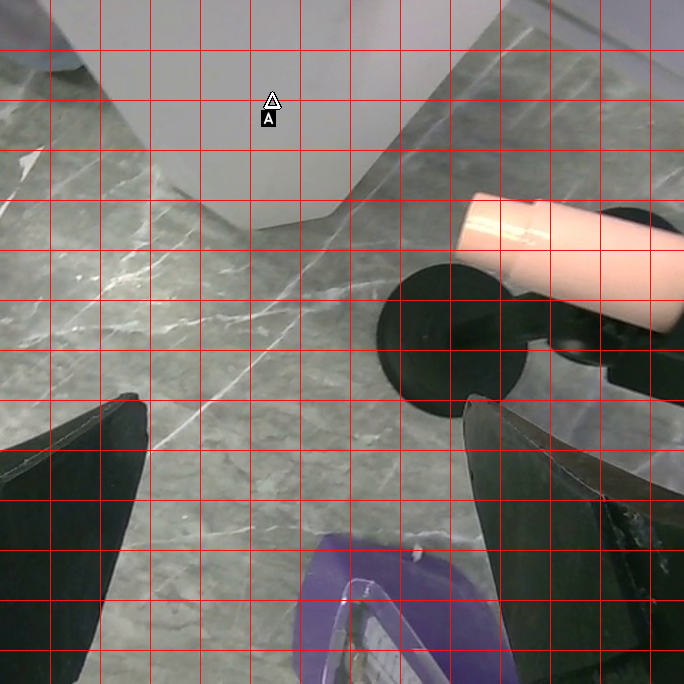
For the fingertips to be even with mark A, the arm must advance 0.101 meters.
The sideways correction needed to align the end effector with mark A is 0.013 meters to the left.
